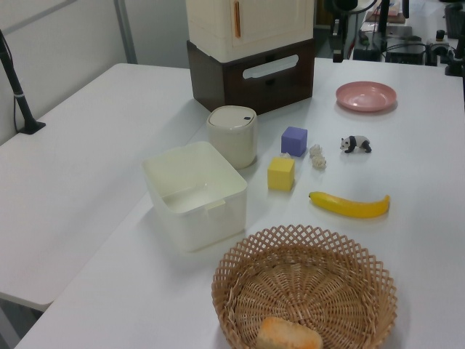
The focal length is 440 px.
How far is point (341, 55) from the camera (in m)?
1.033
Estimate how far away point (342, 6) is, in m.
0.935
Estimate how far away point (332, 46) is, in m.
0.995
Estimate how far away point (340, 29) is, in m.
0.969
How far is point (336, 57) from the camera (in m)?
1.033
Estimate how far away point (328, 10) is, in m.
0.955
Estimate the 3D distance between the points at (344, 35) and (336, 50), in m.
0.041
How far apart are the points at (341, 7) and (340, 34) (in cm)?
5.4
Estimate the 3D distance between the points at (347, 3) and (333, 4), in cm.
3.0
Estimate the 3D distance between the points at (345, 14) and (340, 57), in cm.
9.5
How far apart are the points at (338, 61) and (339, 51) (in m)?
0.030
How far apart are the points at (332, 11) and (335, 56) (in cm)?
11.4
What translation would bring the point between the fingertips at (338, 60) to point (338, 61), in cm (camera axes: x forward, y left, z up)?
-0.7, 0.2, -0.3
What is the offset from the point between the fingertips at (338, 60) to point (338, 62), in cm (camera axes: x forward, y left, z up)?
-0.6, 0.0, -0.5
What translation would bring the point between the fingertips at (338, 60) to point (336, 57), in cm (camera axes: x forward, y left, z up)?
-1.8, 0.9, 0.2
